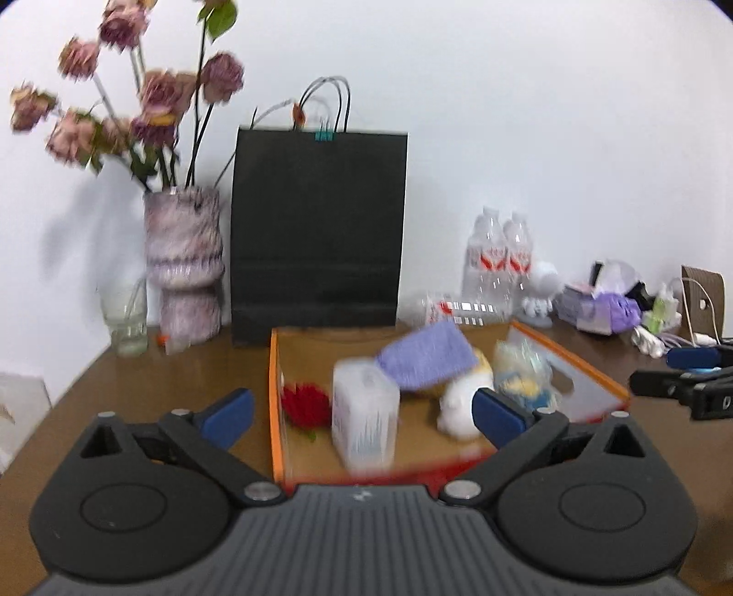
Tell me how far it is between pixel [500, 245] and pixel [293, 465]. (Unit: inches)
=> Around 21.5 in, point to point.
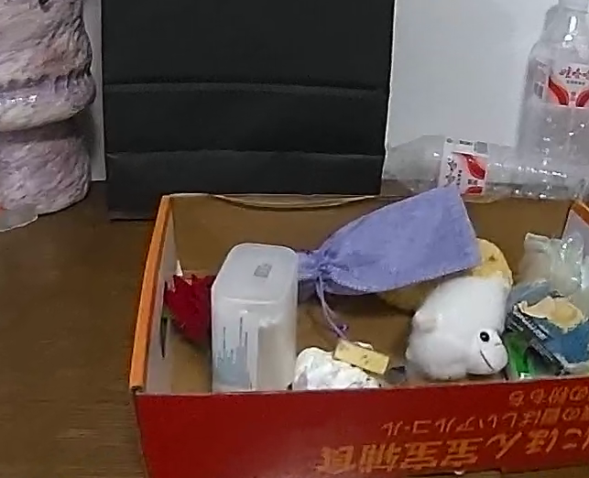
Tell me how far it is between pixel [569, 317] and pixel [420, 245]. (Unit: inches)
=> Around 4.5 in, point to point.
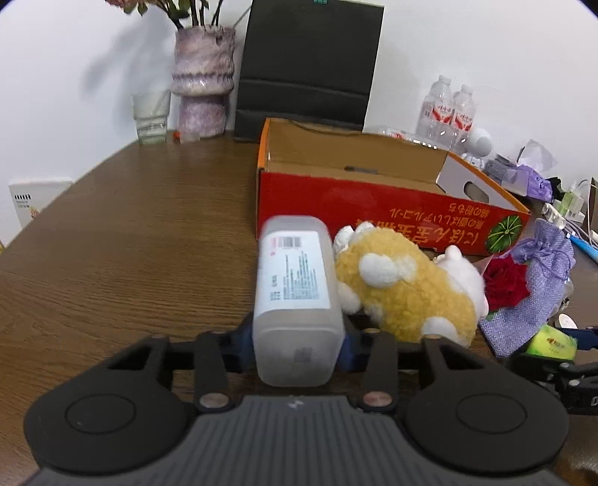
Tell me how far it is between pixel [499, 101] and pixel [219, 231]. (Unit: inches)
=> Around 32.0 in, point to point.
